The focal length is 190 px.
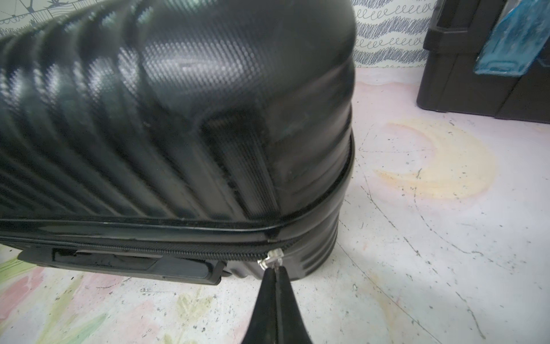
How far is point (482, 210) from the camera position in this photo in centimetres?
20.7

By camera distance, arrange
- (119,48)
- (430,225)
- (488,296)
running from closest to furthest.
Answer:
(119,48)
(488,296)
(430,225)

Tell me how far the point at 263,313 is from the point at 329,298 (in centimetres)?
14.8

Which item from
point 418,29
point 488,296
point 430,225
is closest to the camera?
point 488,296

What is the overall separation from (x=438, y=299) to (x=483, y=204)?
0.12 metres

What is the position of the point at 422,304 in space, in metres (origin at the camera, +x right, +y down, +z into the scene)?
(0.130, 0.110, 0.167)

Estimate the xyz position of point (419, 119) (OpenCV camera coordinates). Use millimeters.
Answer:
(242, -75, 316)

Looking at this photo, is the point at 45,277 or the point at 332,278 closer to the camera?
the point at 332,278

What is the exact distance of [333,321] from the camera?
0.17m

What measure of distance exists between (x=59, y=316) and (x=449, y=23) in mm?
580

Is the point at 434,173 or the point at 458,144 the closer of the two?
the point at 434,173

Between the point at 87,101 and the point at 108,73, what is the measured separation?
0.01 m

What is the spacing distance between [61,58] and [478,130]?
1.397 ft

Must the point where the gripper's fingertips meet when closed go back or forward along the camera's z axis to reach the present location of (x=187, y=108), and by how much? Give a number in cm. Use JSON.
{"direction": "back", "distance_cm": 3.5}

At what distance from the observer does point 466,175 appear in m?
0.24

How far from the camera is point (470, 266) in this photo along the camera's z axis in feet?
0.58

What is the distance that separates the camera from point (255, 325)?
0.203 ft

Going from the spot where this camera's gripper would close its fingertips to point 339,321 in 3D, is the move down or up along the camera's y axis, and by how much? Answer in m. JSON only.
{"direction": "down", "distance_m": 0.076}

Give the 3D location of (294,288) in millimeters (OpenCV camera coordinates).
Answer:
(22, 113, 195)

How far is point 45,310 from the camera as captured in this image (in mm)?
236

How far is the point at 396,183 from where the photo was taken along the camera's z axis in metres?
0.25

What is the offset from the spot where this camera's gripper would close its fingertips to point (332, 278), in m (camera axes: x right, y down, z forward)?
(0.060, 0.053, 0.099)

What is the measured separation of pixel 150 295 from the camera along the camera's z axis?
0.724 ft

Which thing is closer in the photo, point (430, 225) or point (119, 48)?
point (119, 48)

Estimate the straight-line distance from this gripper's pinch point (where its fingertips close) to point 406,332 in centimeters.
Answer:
14.7

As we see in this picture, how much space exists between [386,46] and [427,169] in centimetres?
34.3

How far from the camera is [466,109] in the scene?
29.5 centimetres
